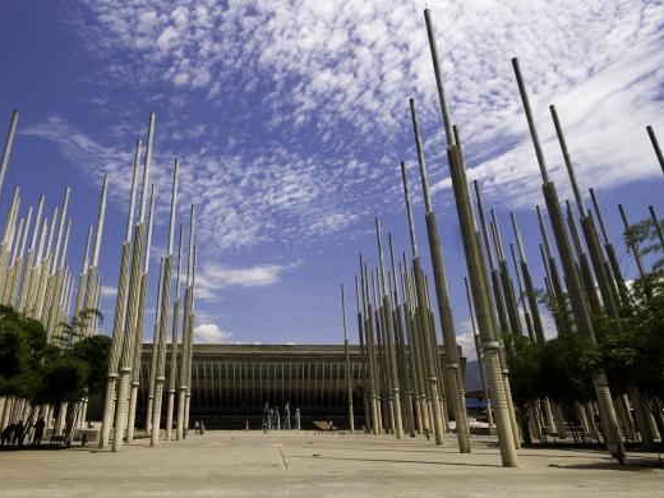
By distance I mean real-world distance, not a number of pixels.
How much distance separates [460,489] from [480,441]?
30.7m

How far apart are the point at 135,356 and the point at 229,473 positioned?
1756 cm

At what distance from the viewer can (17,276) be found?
44.9m

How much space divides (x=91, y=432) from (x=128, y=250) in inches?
879

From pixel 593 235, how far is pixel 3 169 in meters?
34.7

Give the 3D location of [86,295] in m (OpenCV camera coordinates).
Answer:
(-21.36, 4.05, 42.81)

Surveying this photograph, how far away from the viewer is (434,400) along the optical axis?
32467 millimetres

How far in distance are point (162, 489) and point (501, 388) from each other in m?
10.9

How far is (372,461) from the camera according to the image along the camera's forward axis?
19449 millimetres

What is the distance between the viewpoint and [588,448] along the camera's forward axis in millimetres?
29413

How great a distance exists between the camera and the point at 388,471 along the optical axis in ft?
50.8

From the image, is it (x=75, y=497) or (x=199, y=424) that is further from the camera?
(x=199, y=424)

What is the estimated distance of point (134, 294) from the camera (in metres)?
26.3

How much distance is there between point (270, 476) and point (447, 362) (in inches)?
584

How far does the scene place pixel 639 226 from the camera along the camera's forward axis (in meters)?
30.5

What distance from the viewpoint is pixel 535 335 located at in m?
41.0

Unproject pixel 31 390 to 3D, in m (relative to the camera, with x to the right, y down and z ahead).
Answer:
(-15.11, 7.10, 24.50)

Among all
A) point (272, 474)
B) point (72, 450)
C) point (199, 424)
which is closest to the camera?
point (272, 474)

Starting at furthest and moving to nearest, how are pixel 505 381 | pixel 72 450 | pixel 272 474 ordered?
pixel 72 450
pixel 505 381
pixel 272 474

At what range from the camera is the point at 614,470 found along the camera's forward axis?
53.4 feet

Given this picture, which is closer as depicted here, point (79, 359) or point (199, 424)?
point (79, 359)

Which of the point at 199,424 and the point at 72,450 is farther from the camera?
the point at 199,424

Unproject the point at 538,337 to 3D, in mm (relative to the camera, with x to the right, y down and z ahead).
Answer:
(14956, 6508, 39496)
